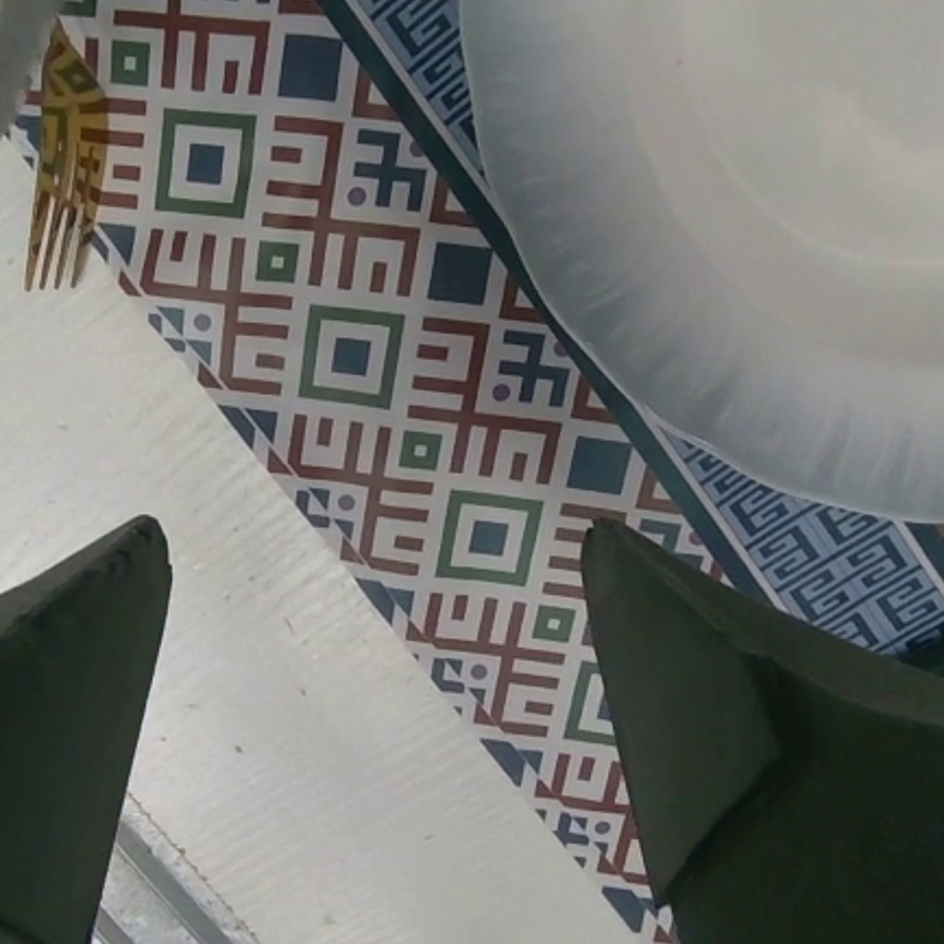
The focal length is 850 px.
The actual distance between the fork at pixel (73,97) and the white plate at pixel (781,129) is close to 172 mm.
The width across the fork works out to 17 mm.
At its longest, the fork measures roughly 59 mm.
